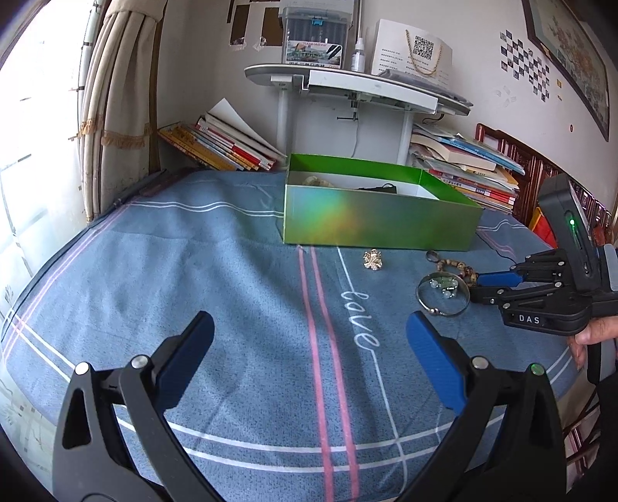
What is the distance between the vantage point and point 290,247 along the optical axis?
0.914ft

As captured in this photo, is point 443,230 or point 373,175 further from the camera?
point 373,175

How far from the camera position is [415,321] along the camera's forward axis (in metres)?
0.101

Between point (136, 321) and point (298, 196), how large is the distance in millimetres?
202

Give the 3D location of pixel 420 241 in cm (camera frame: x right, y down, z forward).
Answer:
(14.7, -0.5, 28.8)

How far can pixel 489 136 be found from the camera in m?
0.631

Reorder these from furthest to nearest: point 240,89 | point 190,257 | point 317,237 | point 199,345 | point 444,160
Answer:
point 240,89
point 444,160
point 317,237
point 190,257
point 199,345

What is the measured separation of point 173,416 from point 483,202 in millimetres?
716

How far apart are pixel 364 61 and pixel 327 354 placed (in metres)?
0.595

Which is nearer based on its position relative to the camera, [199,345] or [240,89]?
[199,345]

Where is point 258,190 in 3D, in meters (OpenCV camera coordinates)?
(-0.095, -0.102, 0.434)

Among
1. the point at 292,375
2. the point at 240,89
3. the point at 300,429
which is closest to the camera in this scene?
the point at 300,429

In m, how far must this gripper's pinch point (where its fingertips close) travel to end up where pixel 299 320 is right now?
0.061

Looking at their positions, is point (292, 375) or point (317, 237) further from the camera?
point (317, 237)

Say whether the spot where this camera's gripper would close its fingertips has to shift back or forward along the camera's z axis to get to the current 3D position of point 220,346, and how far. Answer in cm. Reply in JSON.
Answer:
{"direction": "forward", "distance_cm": 2.4}

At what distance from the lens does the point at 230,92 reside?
0.549m

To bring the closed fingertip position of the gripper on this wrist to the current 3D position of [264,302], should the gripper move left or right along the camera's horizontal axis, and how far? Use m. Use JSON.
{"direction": "left", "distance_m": 0.038}

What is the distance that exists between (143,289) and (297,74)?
39.5 cm

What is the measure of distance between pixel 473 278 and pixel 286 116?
547 millimetres

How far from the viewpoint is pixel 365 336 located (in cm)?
17.6

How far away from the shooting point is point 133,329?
14.9cm

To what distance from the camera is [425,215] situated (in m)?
0.268

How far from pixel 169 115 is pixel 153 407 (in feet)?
2.159

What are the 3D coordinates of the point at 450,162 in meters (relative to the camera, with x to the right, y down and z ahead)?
(0.320, -0.187, 0.446)

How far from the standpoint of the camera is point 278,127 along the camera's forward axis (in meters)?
0.561

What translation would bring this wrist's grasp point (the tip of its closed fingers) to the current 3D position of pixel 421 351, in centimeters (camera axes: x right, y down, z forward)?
(5.0, 1.3, -4.1)

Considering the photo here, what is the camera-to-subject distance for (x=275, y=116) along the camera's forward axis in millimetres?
597
